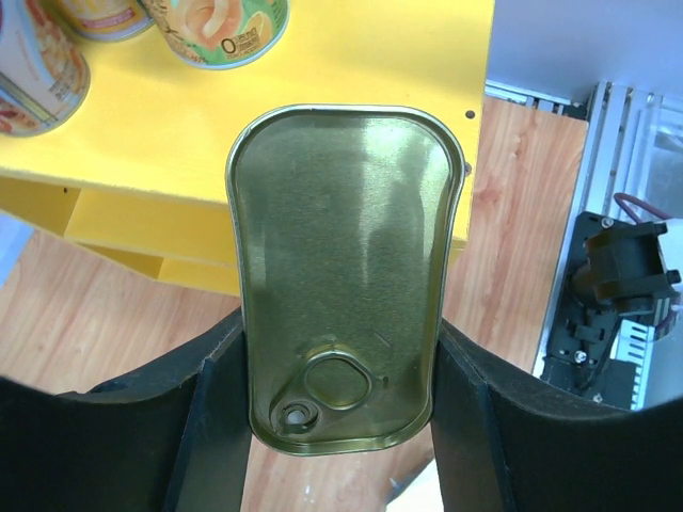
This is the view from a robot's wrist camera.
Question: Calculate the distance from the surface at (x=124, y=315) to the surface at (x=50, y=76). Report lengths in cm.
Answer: 41.2 cm or so.

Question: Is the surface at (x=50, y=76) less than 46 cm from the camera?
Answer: yep

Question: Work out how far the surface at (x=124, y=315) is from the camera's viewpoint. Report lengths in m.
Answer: Close to 0.551 m.

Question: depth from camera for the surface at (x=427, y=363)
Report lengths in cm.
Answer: 11.6 cm.

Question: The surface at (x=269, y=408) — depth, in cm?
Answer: It's about 11.4 cm away.

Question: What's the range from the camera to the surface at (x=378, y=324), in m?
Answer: It's roughly 0.111 m from the lens.

